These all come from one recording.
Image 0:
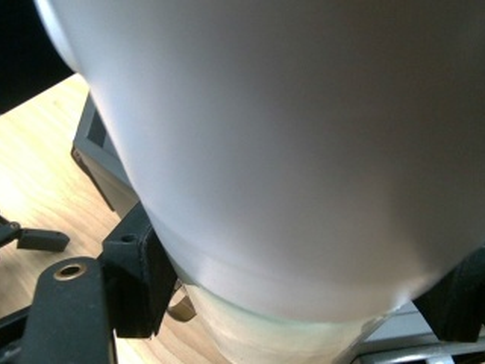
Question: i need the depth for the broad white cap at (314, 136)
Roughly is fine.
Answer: Roughly 4 cm.

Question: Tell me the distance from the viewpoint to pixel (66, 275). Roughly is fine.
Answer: Roughly 7 cm.

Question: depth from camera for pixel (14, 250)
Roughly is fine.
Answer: Roughly 31 cm.

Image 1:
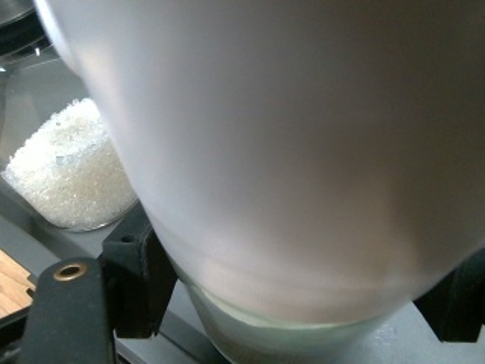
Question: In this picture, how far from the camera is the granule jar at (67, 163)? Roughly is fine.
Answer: Roughly 15 cm.

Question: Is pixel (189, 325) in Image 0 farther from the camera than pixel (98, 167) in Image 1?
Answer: Yes.

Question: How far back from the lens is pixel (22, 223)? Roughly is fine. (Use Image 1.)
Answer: Roughly 17 cm.

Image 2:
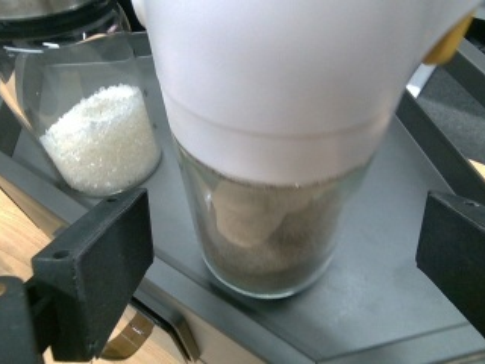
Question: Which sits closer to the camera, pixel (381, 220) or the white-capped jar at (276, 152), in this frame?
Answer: The white-capped jar at (276, 152).

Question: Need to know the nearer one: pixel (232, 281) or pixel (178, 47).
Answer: Pixel (178, 47).

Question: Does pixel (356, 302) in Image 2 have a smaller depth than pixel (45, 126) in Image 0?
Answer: Yes.

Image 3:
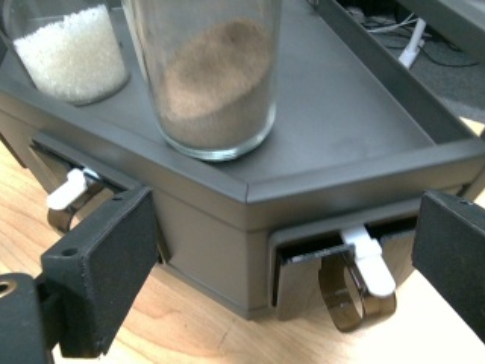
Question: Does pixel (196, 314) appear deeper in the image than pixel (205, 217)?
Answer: Yes.

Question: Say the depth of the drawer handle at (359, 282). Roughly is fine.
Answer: Roughly 12 cm.

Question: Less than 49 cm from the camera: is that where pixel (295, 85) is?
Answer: Yes.

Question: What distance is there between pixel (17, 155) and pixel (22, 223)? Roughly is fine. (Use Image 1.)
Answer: Roughly 5 cm.

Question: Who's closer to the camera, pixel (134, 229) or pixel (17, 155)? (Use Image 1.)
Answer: Pixel (134, 229).

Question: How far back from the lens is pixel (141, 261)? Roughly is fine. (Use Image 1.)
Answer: Roughly 7 cm.

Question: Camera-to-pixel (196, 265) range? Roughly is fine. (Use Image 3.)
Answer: Roughly 17 cm.

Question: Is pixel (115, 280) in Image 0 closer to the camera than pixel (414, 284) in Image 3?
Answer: Yes.

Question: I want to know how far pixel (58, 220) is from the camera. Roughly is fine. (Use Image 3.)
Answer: Roughly 14 cm.

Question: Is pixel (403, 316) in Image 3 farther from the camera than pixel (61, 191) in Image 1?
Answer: Yes.

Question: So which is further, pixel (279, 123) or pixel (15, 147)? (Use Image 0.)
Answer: Pixel (15, 147).

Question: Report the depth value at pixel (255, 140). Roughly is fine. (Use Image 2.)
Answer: Roughly 9 cm.

